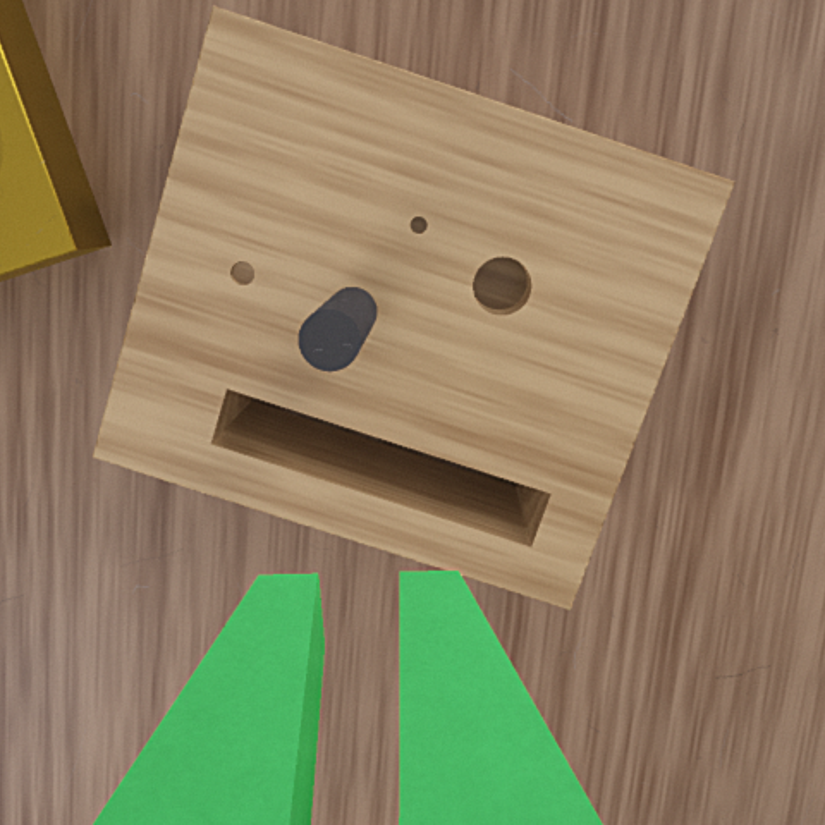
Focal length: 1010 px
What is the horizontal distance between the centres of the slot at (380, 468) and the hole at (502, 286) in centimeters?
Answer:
6.5 cm
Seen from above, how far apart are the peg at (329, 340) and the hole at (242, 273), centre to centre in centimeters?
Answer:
3.3 cm
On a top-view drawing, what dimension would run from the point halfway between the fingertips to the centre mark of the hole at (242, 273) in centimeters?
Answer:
5.4 cm
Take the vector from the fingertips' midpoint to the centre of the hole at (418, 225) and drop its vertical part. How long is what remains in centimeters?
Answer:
3.8 cm
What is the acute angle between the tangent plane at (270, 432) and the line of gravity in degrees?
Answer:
0 degrees
